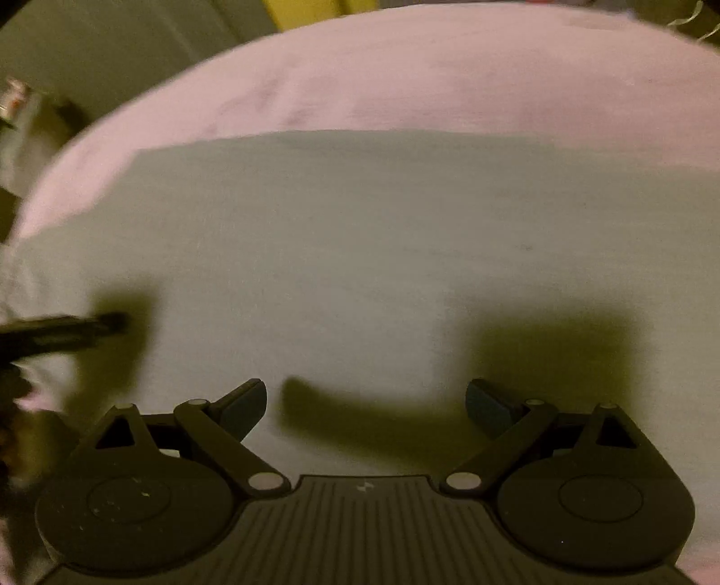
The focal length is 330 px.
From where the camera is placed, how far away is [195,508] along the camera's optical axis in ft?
0.147

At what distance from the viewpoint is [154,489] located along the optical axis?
0.047 meters

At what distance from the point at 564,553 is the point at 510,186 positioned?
0.636 ft

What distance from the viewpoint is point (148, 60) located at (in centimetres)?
80.6

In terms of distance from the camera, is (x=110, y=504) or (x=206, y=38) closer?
(x=110, y=504)

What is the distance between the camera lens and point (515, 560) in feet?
0.120

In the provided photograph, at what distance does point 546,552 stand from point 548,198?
0.192m

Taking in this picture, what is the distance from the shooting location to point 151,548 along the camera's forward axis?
1.35 inches

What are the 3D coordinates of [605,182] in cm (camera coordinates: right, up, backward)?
(15.9, 8.2, -16.8)

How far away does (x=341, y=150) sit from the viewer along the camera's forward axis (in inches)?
8.51

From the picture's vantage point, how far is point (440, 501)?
0.051m

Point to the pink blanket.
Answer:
(450,81)

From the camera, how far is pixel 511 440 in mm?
70

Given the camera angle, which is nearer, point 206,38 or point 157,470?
point 157,470

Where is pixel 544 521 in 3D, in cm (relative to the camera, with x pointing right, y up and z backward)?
(3.0, -3.6, -4.2)

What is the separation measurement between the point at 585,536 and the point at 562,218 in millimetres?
178

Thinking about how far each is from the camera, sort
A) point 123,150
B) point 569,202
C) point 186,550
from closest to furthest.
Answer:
point 186,550, point 569,202, point 123,150

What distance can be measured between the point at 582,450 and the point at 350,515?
2.04 inches
